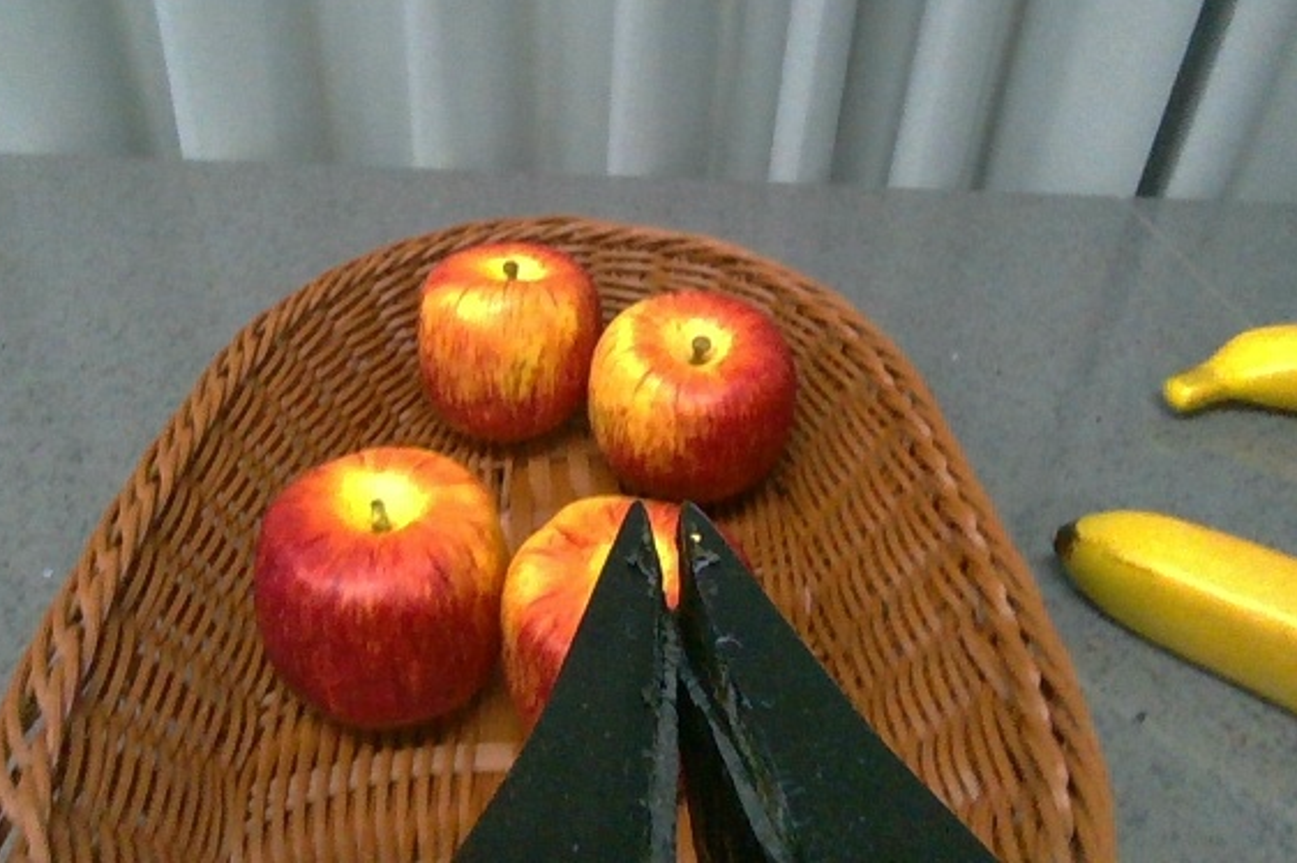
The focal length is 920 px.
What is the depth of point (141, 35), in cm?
63.8
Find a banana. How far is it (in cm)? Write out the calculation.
Location: (1203, 591)
Edges: (1165, 646), (1220, 534)
Apparent size = √((1220 − 1165)² + (646 − 534)²) = 125 px
True size ≈ 3.9 cm
Distance = focal length × true size ÷ apparent size = 920 × 3.9 ÷ 125 = 28.7 cm
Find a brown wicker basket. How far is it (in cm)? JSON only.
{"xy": [148, 737], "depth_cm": 21.9}
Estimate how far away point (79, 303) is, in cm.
47.2
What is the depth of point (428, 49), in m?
0.584
